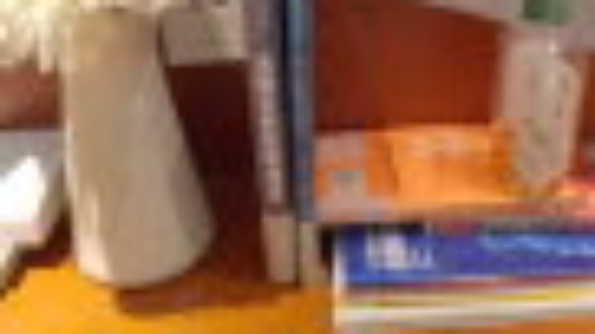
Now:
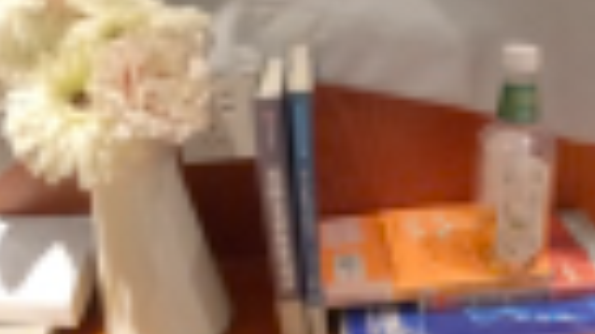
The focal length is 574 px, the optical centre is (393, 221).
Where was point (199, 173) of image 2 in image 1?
[185, 75]
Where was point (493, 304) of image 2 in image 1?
[509, 231]
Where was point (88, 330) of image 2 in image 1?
[55, 250]
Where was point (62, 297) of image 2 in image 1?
[27, 212]
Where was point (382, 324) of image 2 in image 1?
[382, 246]
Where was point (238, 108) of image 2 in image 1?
[231, 0]
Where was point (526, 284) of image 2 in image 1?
[547, 212]
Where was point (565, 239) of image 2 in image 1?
[590, 167]
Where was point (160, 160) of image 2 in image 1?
[137, 49]
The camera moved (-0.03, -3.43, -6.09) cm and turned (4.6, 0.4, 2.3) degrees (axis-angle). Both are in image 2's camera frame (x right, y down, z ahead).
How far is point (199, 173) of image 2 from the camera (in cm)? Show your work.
Same point in image 1: (185, 75)
Lens distortion: too large to triangulate
Estimated depth ≈ 58.3 cm
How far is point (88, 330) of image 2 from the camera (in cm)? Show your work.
Same point in image 1: (55, 250)
Lens distortion: too large to triangulate
Estimated depth ≈ 52.4 cm
